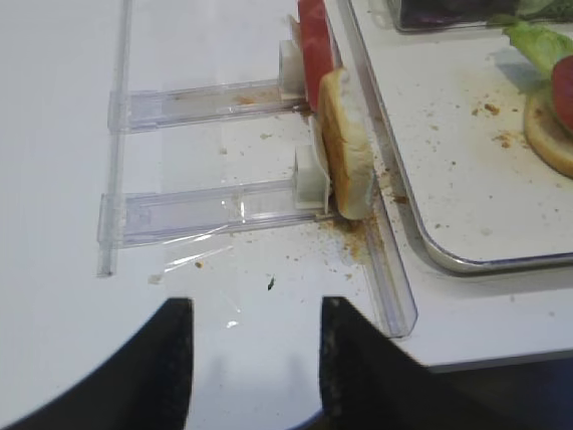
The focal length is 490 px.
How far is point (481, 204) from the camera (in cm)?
31.9
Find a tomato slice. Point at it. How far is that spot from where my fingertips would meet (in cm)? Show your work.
Where the fingertips would meet: pixel (257, 331), depth ≈ 12.1 cm
Tomato slice: pixel (315, 40), depth ≈ 32.0 cm
Ahead = object depth - fingertip depth = 32.0 - 12.1 = 19.9 cm
Right of the fingertips ≈ 3.9 cm
Down from the fingertips ≈ -14.3 cm
Total distance = sqrt(ahead^2 + right^2 + down^2) = sqrt(19.9^2 + 3.9^2 + (-14.3)^2) = 24.8 cm
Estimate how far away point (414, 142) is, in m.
0.351
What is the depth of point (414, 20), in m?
0.412
